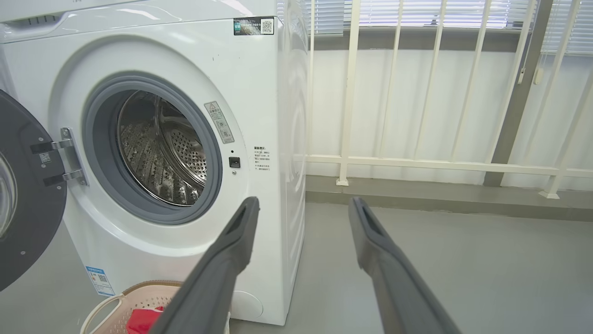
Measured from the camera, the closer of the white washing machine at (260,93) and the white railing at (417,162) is the white washing machine.
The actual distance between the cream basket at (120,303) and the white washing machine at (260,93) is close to 0.60 metres.
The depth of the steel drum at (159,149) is 0.85 metres.
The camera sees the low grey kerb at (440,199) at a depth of 1.21 metres.
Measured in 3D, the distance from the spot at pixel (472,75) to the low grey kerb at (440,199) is 0.64 metres.
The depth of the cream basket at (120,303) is 0.55 metres.
